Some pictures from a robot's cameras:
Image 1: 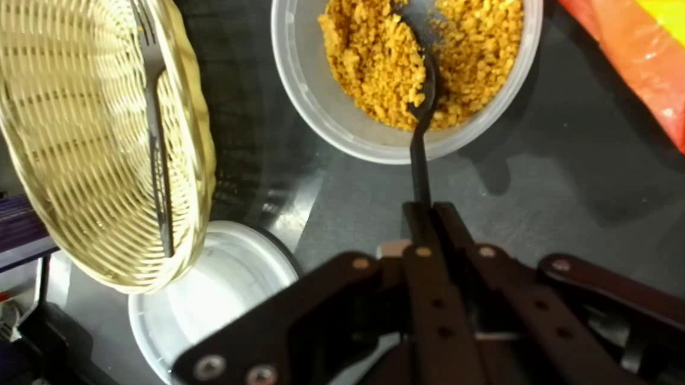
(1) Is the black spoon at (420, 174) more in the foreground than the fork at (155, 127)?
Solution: yes
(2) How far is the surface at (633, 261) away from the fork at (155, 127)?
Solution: 275 mm
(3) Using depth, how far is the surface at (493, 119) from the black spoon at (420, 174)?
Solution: 47 mm
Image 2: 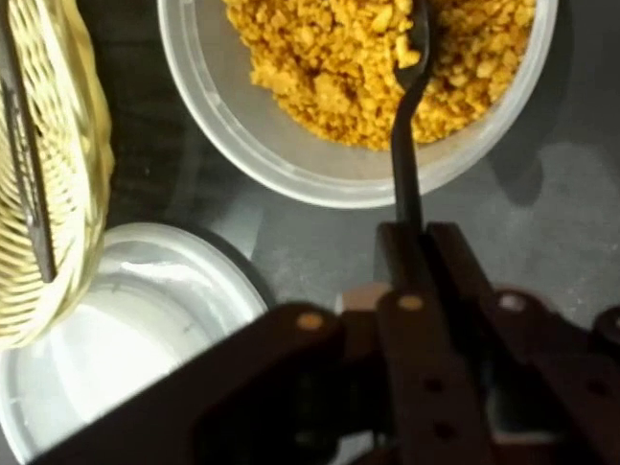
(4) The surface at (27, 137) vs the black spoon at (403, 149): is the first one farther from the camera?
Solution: yes
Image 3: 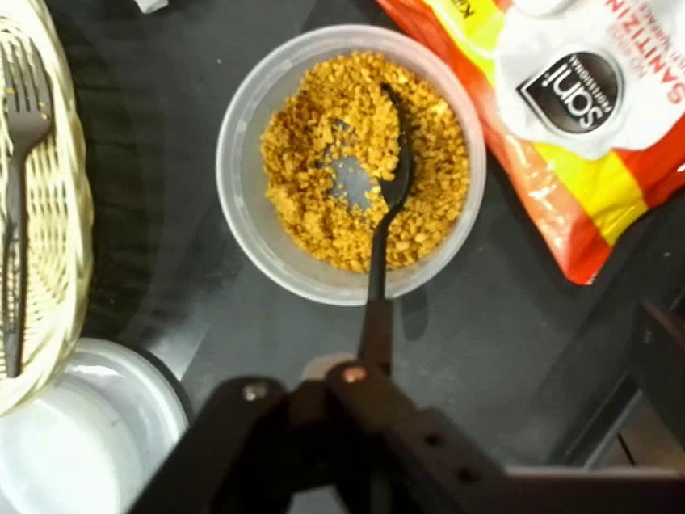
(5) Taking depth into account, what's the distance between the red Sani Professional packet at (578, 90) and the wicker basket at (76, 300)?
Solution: 233 mm
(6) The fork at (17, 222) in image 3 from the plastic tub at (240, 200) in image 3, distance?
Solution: 116 mm
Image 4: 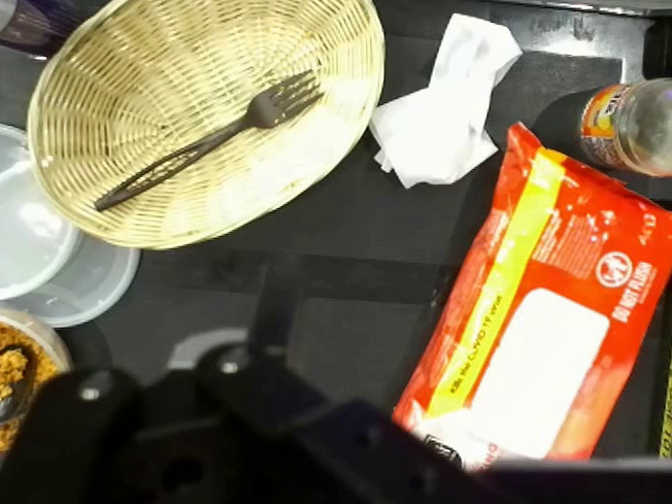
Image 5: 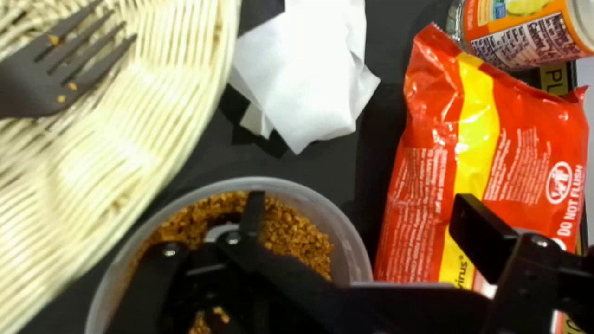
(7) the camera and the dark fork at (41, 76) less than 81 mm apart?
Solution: no
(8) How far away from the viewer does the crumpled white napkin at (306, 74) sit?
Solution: 164 mm
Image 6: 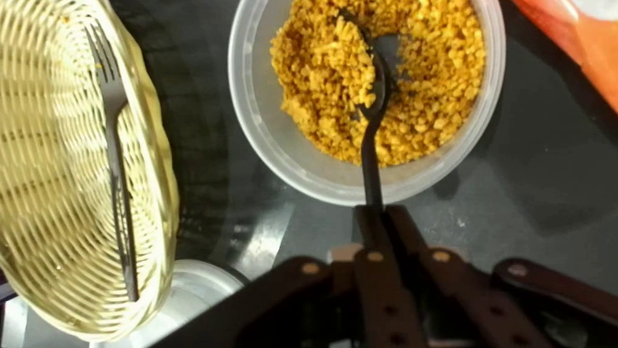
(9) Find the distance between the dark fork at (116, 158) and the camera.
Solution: 273 mm
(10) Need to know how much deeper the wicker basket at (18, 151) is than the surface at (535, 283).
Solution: 191 mm
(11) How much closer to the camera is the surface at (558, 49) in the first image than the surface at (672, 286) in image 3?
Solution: 64 mm
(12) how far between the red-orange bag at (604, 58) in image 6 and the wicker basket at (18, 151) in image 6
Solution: 332 mm
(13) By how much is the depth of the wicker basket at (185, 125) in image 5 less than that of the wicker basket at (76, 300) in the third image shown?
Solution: 167 mm
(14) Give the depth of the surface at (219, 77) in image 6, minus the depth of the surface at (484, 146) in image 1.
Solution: 43 mm
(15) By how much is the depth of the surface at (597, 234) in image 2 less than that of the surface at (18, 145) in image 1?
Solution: 71 mm
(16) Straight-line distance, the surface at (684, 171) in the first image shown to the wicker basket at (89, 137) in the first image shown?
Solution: 358 mm
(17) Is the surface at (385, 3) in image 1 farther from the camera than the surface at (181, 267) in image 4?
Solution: no
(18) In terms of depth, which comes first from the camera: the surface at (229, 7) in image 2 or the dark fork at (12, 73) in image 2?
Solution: the surface at (229, 7) in image 2
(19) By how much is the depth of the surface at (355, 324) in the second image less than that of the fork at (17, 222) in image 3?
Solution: 185 mm
